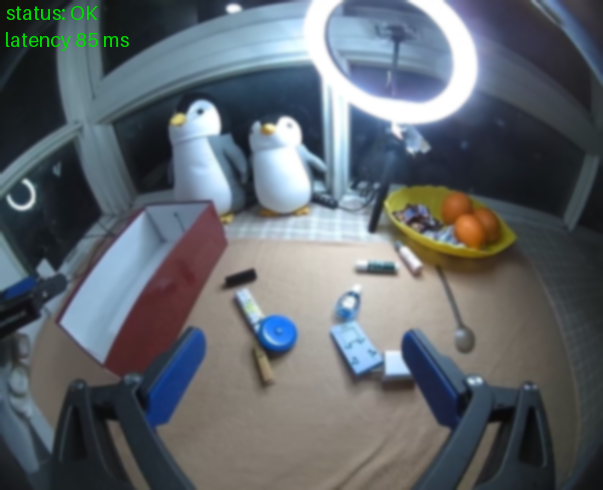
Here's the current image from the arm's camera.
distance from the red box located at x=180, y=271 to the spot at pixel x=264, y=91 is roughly 0.416 meters
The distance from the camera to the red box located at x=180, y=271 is 0.306 meters.
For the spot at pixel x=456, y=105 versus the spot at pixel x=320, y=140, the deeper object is the spot at pixel x=320, y=140.
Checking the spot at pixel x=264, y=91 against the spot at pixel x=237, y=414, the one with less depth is the spot at pixel x=237, y=414.
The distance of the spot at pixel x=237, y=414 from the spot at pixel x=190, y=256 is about 0.235 meters.
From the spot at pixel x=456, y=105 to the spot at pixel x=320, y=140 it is 0.328 meters.
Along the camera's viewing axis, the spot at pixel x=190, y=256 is 0.327 meters out.
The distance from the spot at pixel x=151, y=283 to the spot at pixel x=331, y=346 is 0.246 meters.
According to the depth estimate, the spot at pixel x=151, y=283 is 0.247 meters from the camera.
